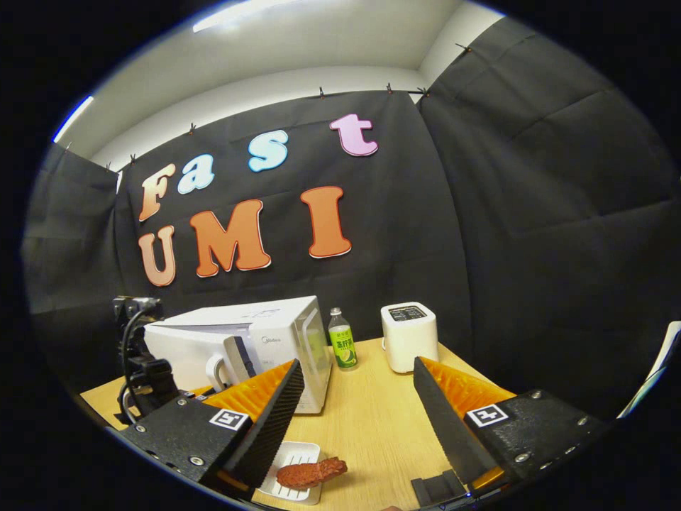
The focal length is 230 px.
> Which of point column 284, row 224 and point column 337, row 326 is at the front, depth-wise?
Point column 337, row 326 sits closer.
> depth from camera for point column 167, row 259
81.2 cm.
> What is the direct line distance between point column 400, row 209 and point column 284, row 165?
Roughly 52.4 cm in a straight line.
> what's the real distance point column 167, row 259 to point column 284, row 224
Best guess: 60.3 cm.
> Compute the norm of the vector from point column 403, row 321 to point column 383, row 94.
Roughly 124.7 cm.
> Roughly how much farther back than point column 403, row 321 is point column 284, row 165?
37.0 cm farther.
